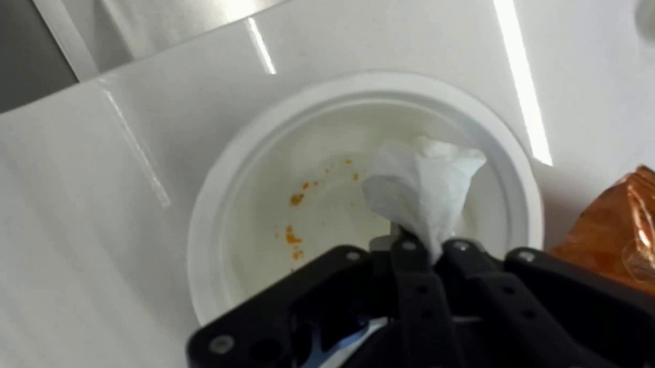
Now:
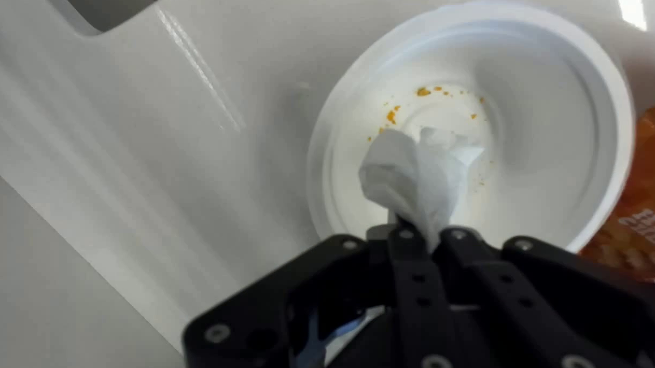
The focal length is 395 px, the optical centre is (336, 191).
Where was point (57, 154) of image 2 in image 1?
out of view
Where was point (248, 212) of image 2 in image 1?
[138, 320]
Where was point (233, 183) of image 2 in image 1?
[123, 286]
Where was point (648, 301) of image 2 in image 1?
on the gripper
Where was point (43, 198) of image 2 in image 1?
out of view
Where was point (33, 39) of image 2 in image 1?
out of view
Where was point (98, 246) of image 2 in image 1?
out of view
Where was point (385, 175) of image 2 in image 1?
moved
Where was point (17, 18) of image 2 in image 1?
out of view
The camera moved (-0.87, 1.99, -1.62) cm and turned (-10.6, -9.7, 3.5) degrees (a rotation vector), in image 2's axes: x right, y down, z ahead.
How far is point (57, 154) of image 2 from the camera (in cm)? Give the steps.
Same point in image 1: out of view, so can't triangulate
Depth ≈ 23.5 cm
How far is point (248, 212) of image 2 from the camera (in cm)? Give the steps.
Same point in image 1: (138, 320)
Lens distortion: small
Without the rotation = (138, 320) rotated by (10.6, 9.7, -3.5) degrees = (227, 246)
Disparity in y = 246 - 212 = 34 px
Pixels from centre = 246 - 191 = 55 px
Depth = (focal length · move down - pixels from centre · move ahead) / disparity = (395 · 1.99 - 55 · (-1.62)) / 34 = (786.05 - (-89.1)) / 34 = 875.15 / 34 = 25.7 cm
